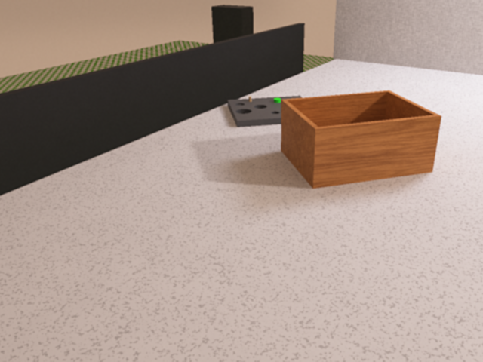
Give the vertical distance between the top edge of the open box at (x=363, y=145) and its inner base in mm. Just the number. 85
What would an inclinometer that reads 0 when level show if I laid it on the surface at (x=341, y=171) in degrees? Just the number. 90
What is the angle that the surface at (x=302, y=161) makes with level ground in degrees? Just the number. 90
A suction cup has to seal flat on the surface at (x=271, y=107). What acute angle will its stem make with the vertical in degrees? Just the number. 0
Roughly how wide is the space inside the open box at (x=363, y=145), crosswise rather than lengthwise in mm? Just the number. 140
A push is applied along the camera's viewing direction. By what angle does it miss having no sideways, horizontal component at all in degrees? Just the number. 64
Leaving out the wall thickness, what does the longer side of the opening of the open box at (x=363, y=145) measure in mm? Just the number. 187
